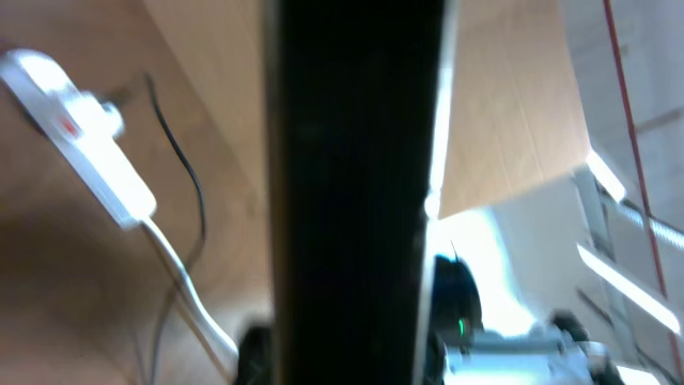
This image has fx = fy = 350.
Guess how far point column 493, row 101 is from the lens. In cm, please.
Maybe 76 cm.

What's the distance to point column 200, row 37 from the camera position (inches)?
29 in.

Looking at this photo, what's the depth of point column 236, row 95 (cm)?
I'd say 78 cm.

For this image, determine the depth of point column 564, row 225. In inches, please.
The camera is 141 in from point column 564, row 225.

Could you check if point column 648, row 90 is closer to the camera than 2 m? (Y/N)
N.

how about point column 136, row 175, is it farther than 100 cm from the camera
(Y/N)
N.

